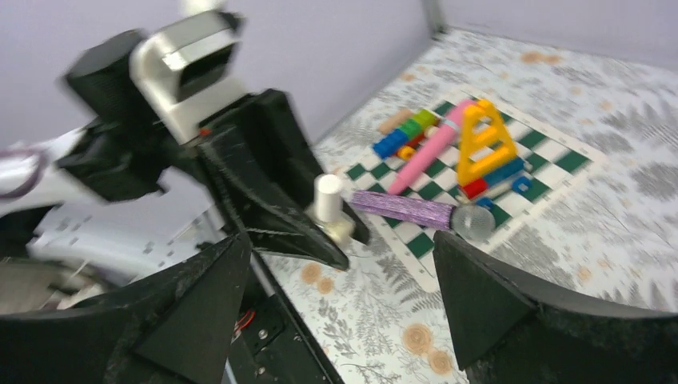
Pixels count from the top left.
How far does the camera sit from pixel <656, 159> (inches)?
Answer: Approximately 18.7 inches.
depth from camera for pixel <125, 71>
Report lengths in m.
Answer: It's about 0.232 meters away.
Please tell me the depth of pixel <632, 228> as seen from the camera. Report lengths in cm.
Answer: Looks like 43.7 centimeters.
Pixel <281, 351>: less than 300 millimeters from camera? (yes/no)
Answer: No.
